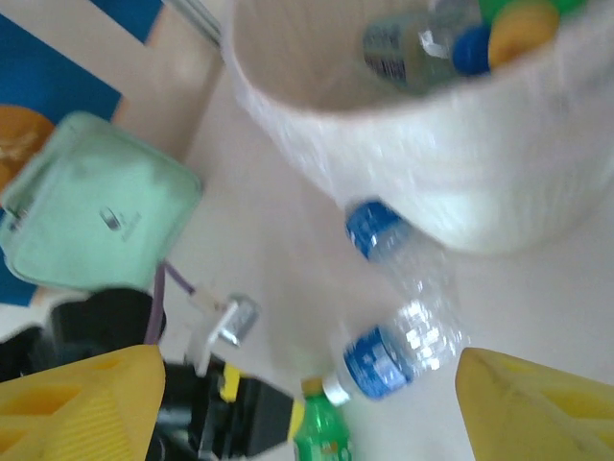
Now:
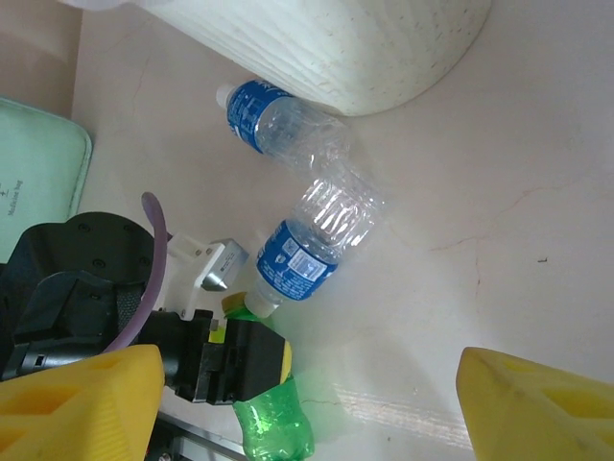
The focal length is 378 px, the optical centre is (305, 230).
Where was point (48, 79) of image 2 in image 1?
[174, 125]
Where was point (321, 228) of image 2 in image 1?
[409, 343]
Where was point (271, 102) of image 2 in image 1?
[391, 226]
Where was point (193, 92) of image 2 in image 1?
[307, 180]
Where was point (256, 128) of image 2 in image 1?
[373, 242]
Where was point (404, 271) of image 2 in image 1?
hidden
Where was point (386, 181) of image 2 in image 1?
[472, 316]
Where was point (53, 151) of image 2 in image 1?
[171, 194]
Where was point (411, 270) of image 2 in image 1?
hidden
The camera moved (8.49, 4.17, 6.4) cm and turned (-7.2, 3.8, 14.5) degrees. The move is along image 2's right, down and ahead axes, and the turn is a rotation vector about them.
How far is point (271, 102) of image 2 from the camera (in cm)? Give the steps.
Match in image 1: (391, 226)
Lens distortion: small
Without the rotation = (391, 226) rotated by (7.2, -3.8, -14.5) degrees = (356, 161)
Parallax in x = 356 - 271 = 85 px
Pixels from centre = 356 - 305 = 51 px
Depth = (focal length · move right - pixels from centre · move ahead) / parallax = (378 · 8.49 - 51 · 6.4) / 85 = (3209.22 - 326.4) / 85 = 2882.82 / 85 = 33.9 cm
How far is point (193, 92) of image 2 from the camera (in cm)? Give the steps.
Match in image 1: (307, 180)
Lens distortion: small
Without the rotation = (307, 180) rotated by (7.2, -3.8, -14.5) degrees = (263, 135)
Parallax in x = 263 - 193 = 70 px
Pixels from centre = 263 - 305 = -42 px
Depth = (focal length · move right - pixels from centre · move ahead) / parallax = (378 · 8.49 - (-42) · 6.4) / 70 = (3209.22 - (-268.8)) / 70 = 3478.02 / 70 = 49.7 cm
